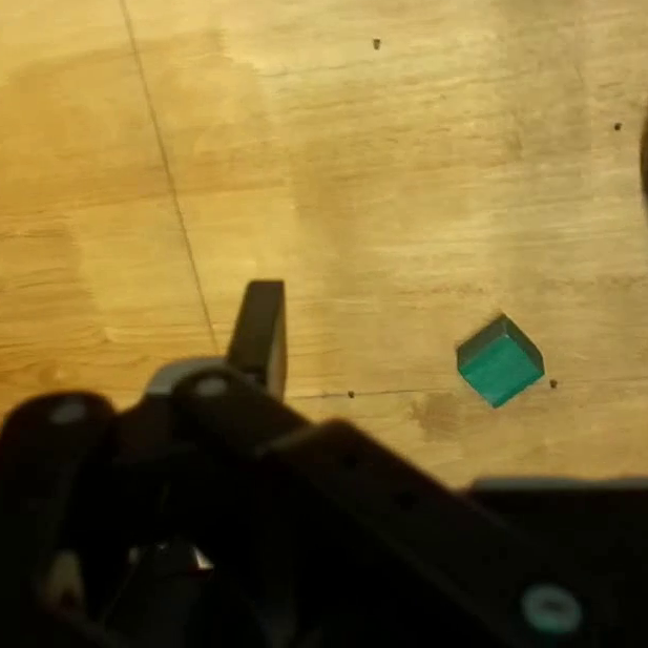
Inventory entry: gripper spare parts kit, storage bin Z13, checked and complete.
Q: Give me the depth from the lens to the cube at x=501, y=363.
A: 54.5cm
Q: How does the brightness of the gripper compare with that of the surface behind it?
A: The gripper is very dark, while the surface behind it is brightly lit.
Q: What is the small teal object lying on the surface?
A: It is a cube-shaped block.
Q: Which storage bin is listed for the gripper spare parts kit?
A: The kit is listed in storage bin Z13.
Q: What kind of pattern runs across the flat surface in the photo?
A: It has a wood-grain pattern.
